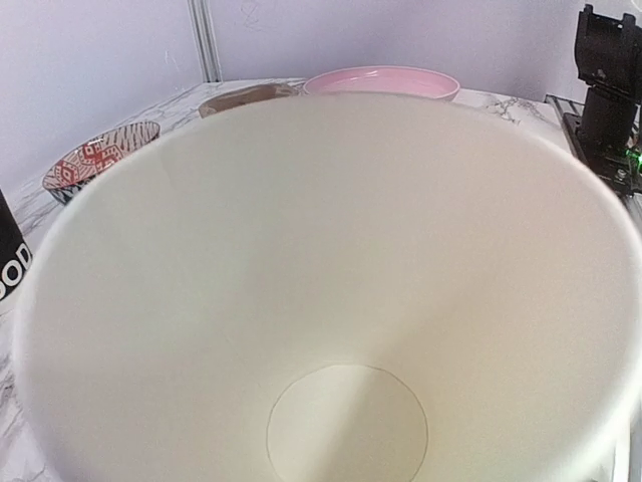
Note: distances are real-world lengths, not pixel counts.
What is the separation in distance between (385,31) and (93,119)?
0.558 metres

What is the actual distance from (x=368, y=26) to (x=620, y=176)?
0.475 metres

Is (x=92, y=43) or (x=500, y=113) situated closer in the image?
(x=500, y=113)

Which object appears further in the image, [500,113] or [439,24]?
[439,24]

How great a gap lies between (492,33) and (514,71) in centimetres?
7.4

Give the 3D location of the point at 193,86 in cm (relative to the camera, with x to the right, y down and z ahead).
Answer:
(-29.7, -35.6, 65.3)

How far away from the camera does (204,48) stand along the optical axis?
0.673 m

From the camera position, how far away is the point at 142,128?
28.0 cm

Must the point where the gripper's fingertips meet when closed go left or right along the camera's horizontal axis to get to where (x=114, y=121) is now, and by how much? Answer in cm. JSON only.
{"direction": "left", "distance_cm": 41.8}

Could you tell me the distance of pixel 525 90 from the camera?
46.9 centimetres

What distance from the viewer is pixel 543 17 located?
37.7 cm

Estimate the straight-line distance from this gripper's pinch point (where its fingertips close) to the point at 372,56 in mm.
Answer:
613

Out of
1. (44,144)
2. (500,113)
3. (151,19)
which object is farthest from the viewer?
(151,19)

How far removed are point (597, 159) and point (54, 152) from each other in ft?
2.573

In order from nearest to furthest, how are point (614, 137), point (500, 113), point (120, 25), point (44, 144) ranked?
point (614, 137) < point (500, 113) < point (44, 144) < point (120, 25)

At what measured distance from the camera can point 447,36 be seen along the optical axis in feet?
1.523

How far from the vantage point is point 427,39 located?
0.483 metres

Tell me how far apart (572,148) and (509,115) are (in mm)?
95

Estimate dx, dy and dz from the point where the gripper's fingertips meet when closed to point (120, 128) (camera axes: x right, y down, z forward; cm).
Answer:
(-20.8, -17.3, 19.0)

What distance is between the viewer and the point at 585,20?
0.213m

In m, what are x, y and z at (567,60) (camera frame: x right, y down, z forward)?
(0.392, -0.305, 0.400)

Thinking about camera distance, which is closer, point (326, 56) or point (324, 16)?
point (324, 16)

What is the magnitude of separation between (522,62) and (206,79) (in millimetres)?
686

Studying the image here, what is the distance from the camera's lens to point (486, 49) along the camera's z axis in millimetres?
453

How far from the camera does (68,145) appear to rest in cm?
46.8

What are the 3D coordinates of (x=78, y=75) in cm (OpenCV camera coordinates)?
(-44.7, -30.9, 44.1)
